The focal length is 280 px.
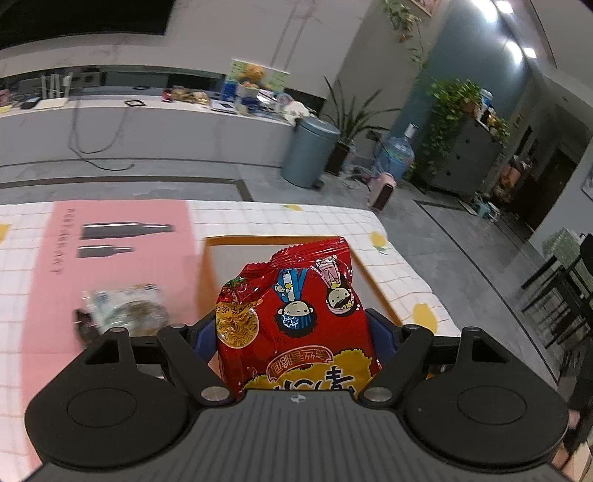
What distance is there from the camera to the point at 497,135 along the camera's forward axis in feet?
7.842

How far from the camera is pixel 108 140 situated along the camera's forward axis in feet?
3.587

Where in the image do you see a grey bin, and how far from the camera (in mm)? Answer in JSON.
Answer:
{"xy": [309, 152], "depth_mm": 1486}

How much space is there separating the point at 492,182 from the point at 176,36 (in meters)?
4.446

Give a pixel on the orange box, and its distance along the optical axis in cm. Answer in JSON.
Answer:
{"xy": [259, 240], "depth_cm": 34.4}

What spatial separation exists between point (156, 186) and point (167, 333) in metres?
1.293

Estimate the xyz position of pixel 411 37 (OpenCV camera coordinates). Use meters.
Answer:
(0.869, -1.611, 1.524)

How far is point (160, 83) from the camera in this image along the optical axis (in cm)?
125.4

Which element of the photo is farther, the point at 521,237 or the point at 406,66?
the point at 521,237

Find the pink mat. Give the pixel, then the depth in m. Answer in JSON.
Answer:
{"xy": [110, 259], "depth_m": 0.351}

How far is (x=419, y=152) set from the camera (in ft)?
7.823

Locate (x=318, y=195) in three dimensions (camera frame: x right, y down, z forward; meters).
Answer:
(0.126, -0.314, 1.629)

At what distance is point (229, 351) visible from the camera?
11.7cm

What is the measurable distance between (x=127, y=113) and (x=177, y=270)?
1.169 m

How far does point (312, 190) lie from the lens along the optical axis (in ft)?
5.418

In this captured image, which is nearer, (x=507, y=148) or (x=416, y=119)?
(x=416, y=119)

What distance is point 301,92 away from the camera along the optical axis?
1.645 metres

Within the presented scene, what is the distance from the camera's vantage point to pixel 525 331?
4.658 feet

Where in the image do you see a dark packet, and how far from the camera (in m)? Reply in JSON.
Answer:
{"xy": [83, 328], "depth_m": 0.237}

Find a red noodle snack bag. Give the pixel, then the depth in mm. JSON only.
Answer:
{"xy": [293, 315], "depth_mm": 125}

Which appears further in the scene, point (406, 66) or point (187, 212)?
point (406, 66)

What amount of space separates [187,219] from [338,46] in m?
1.681
